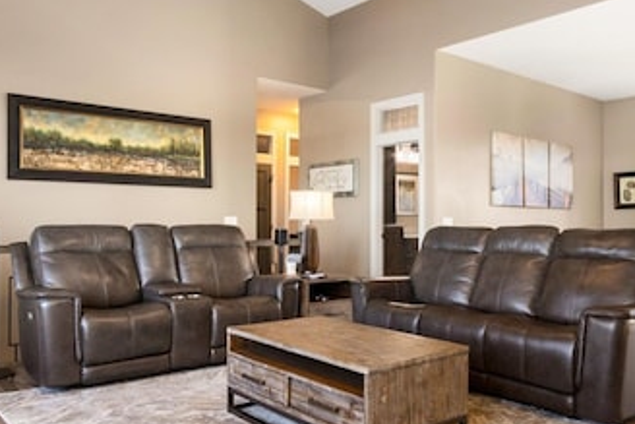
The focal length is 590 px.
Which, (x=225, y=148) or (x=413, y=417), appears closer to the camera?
(x=413, y=417)

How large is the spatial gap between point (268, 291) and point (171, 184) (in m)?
1.82

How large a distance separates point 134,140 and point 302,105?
8.79ft

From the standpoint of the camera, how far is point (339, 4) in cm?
704

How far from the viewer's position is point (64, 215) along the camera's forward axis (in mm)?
5399

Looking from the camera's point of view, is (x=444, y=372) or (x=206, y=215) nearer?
(x=444, y=372)

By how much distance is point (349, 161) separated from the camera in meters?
7.09

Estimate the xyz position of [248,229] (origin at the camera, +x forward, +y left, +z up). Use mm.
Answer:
(6402, 720, -195)

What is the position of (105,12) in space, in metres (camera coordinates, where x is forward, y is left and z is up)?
(5.61, 1.93, 1.83)

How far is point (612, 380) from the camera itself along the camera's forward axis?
9.11 feet

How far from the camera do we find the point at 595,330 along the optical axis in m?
2.84

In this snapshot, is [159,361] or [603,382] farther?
[159,361]

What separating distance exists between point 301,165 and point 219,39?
7.08ft

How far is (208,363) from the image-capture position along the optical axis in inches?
169

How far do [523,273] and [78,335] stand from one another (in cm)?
288

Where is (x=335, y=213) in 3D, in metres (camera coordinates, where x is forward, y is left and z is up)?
(7.30, -0.25, -0.03)

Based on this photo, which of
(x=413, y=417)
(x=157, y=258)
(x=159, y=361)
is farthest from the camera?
(x=157, y=258)

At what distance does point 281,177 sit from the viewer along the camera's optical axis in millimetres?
9382

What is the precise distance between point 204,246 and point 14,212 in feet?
5.34

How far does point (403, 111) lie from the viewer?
6598mm

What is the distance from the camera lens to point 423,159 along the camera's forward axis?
6.10m

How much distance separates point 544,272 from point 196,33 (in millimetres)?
4226

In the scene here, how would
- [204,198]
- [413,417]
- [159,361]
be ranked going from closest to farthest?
[413,417]
[159,361]
[204,198]
